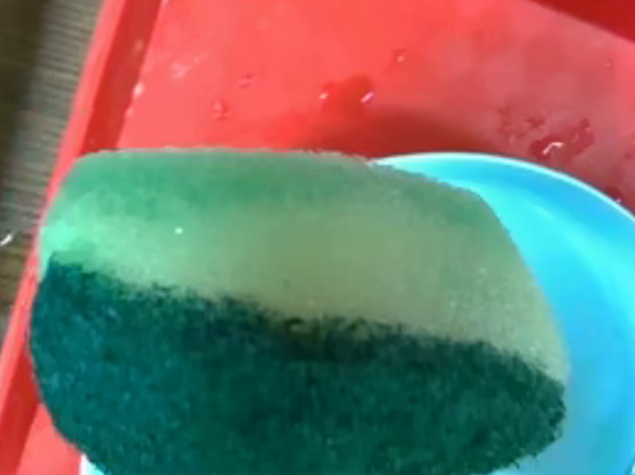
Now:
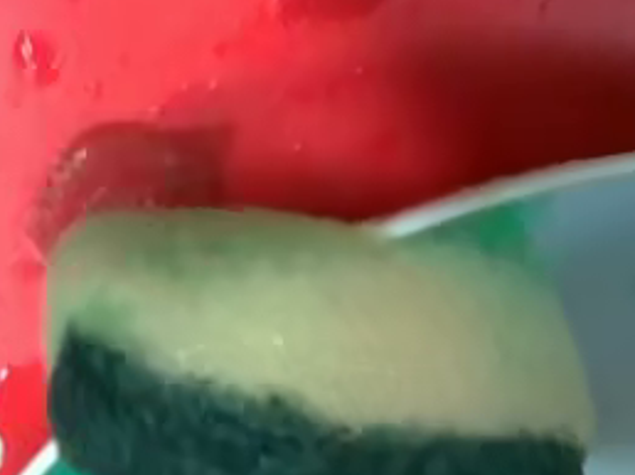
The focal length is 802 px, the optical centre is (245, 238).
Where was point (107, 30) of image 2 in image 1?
[252, 103]
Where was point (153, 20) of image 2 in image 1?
[271, 102]
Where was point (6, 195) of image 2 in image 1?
hidden
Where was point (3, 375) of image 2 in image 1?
hidden
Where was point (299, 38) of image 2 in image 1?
[326, 118]
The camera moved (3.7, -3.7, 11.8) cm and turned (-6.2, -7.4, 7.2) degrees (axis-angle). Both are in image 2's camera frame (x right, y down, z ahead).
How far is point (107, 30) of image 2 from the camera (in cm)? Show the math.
Match in image 1: (252, 103)
Lens distortion: small
Without the rotation = (252, 103) rotated by (6.2, 7.4, -7.2) degrees = (334, 4)
Disparity in x = 334 - 107 = 227 px
Pixels from centre = 334 - 245 = 89 px
Depth = (focal length × move right - pixels from centre × move ahead) / disparity = (802 × 3.7 - 89 × 11.8) / 227 = (2967.4 - 1050.2) / 227 = 1917.2 / 227 = 8.4 cm
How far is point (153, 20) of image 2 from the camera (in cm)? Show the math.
Match in image 1: (271, 102)
Lens distortion: small
Without the rotation = (271, 102) rotated by (6.2, 7.4, -7.2) degrees = (354, 0)
Disparity in x = 354 - 153 = 201 px
Pixels from centre = 354 - 245 = 109 px
Depth = (focal length × move right - pixels from centre × move ahead) / disparity = (802 × 3.7 - 109 × 11.8) / 201 = (2967.4 - 1286.2) / 201 = 1681.2 / 201 = 8.4 cm
